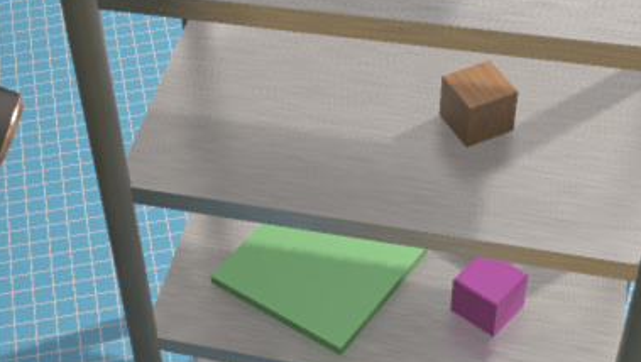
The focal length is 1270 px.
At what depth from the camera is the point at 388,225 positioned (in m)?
0.682

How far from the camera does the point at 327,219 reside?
68.8 cm

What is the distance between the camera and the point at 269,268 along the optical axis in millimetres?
834

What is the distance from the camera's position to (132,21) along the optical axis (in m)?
1.270

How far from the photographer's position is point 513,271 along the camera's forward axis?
79.9 cm

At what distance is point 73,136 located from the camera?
115.6 centimetres

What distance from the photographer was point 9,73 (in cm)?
121.9

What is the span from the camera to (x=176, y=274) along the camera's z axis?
841 mm
